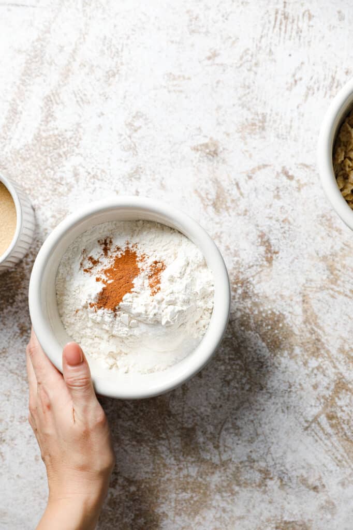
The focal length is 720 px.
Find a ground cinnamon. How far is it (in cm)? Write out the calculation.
Location: (119, 274)
Edge pixels: (85, 271), (164, 267)
Size in pixels = sqrt((164 - 85)**2 + (271 - 267)**2) = 79 px
True size ~ 6.7 cm
Depth = focal length * true size / size in pixels = 720 * 6.7 / 79 = 61.1 cm
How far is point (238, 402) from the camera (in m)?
0.693
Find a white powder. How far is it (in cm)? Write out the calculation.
Location: (138, 309)
Edge pixels: (56, 286), (212, 309)
Size in pixels = sqrt((212 - 56)**2 + (309 - 286)**2) = 158 px
True size ~ 13.5 cm
Depth = focal length * true size / size in pixels = 720 * 13.5 / 158 = 61.5 cm
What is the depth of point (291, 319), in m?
0.689
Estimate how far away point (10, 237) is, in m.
0.669
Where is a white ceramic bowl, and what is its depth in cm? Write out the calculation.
Location: (49, 308)
Edge pixels: (58, 225), (197, 370)
Size in pixels = sqrt((197 - 58)**2 + (370 - 225)**2) = 201 px
True size ~ 17.0 cm
Depth = focal length * true size / size in pixels = 720 * 17.0 / 201 = 60.9 cm
